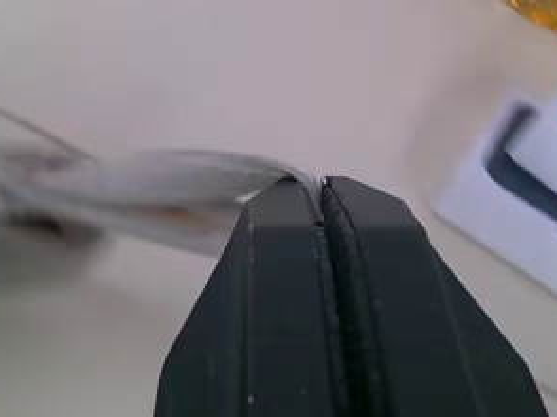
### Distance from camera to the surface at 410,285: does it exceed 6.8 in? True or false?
False

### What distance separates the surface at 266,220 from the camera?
3.2 in

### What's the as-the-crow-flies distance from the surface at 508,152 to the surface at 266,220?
11.3 in

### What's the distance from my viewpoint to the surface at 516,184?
13.3 in

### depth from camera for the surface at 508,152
13.6 in

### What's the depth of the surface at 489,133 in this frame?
13.7 in

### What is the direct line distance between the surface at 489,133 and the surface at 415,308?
11.6 in

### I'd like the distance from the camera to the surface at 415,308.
2.7 in

